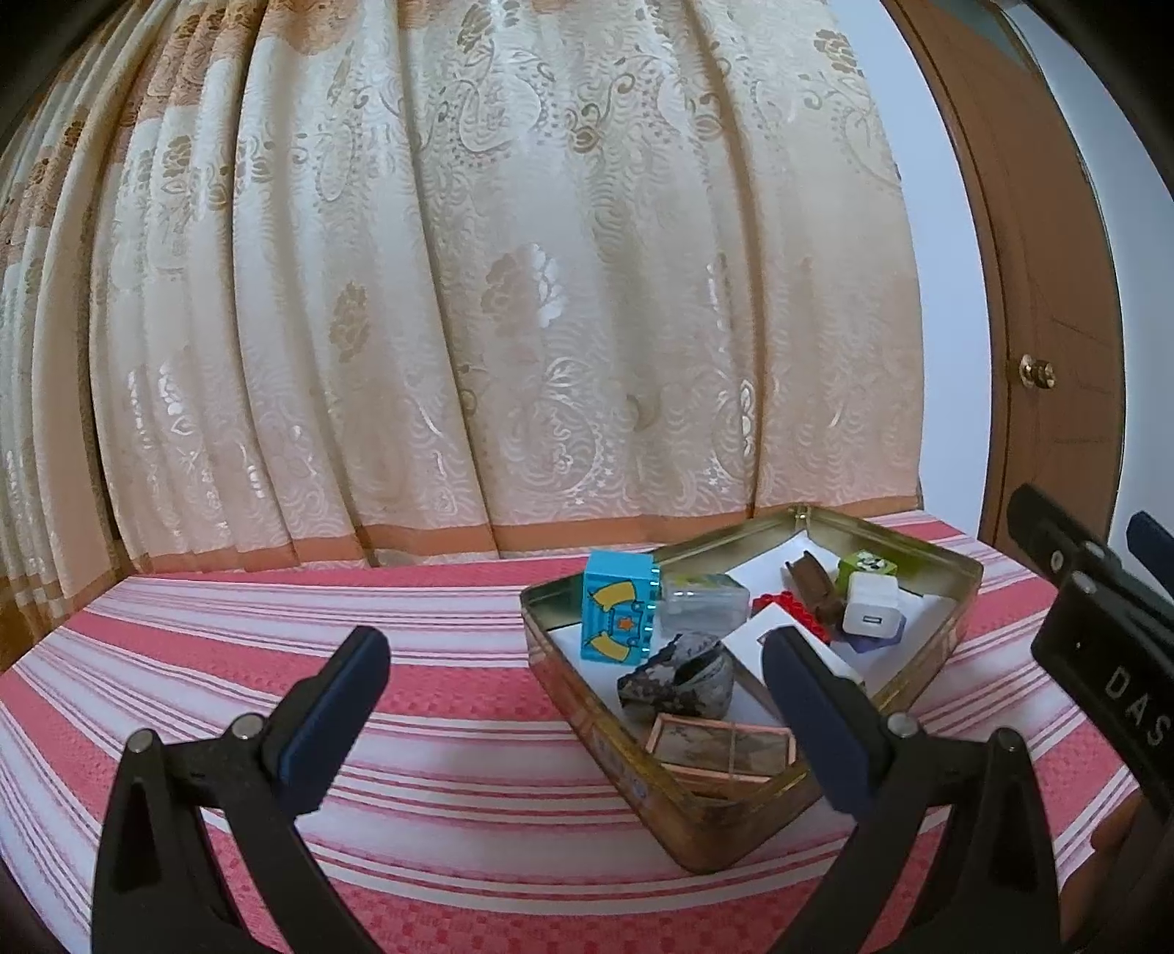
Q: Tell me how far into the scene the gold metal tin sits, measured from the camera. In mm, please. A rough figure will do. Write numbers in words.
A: one hundred sixteen millimetres
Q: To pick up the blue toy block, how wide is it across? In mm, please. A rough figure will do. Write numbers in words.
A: forty-two millimetres
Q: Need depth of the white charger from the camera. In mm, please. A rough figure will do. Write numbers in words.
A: two hundred twenty-three millimetres
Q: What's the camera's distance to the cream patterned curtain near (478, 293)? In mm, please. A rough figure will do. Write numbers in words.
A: three hundred eighty-three millimetres
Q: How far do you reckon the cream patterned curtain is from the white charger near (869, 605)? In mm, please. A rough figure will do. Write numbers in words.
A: four hundred five millimetres
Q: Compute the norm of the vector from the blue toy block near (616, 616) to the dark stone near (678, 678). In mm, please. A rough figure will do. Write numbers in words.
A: sixty millimetres
